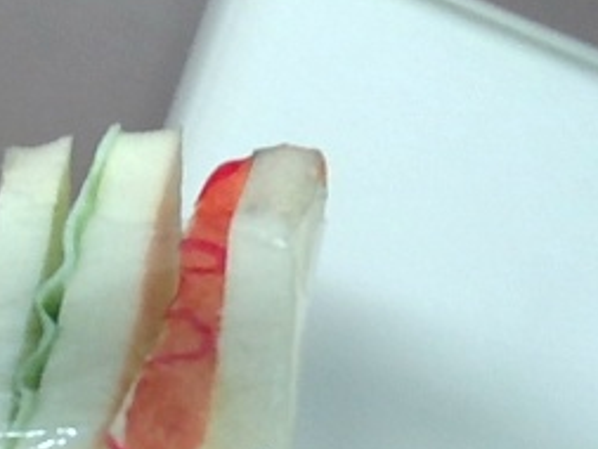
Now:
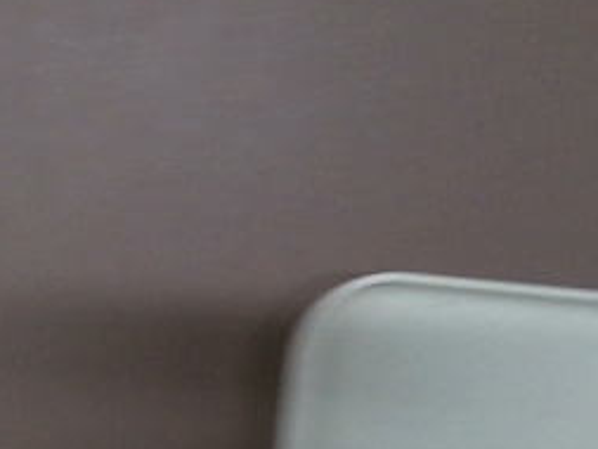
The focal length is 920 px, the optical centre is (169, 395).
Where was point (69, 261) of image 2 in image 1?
out of view
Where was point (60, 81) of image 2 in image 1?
out of view
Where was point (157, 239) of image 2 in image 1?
out of view
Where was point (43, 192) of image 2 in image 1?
out of view
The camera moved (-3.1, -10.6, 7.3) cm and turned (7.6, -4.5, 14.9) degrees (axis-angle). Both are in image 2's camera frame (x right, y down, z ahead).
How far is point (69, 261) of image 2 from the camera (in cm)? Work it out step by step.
Match in image 1: out of view, so can't triangulate
Depth: about 33.0 cm
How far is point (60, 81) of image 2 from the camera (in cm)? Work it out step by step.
Match in image 1: out of view, so can't triangulate
Depth: about 31.6 cm
